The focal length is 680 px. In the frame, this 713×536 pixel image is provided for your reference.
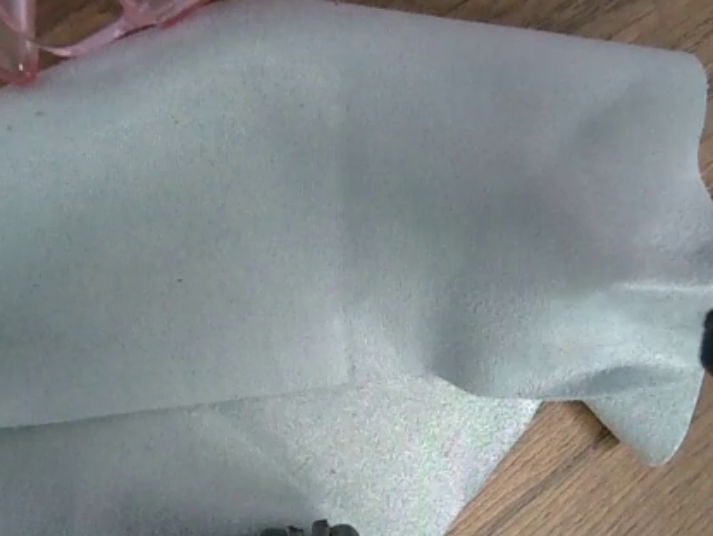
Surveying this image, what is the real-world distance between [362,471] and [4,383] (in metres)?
0.051

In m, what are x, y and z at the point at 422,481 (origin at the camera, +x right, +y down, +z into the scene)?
(0.010, 0.032, 0.101)

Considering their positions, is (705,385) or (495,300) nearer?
(495,300)

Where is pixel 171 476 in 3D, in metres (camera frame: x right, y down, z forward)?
(-0.025, 0.028, 0.088)

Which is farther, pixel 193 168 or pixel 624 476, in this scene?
pixel 624 476

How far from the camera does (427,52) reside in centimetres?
9.7

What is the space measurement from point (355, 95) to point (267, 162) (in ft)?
0.049

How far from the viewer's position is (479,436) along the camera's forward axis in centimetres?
10.4

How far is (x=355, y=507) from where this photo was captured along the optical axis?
97 millimetres

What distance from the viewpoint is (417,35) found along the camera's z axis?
9.6 cm

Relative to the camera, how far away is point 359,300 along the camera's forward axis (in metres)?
0.096

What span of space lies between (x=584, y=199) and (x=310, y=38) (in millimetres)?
46

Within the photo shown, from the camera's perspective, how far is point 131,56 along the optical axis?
0.084 m

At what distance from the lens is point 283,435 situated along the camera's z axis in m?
0.094

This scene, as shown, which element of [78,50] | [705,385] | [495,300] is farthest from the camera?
[705,385]

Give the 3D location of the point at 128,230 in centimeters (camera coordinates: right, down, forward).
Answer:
(-2.9, -0.5, 8.4)

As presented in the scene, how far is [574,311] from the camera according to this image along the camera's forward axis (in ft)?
0.329

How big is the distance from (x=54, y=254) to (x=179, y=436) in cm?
2.9

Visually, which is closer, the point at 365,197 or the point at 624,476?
the point at 365,197

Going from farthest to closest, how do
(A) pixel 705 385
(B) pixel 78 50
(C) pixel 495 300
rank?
(A) pixel 705 385, (C) pixel 495 300, (B) pixel 78 50

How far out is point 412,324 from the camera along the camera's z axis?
0.323ft

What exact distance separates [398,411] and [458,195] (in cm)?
3.2
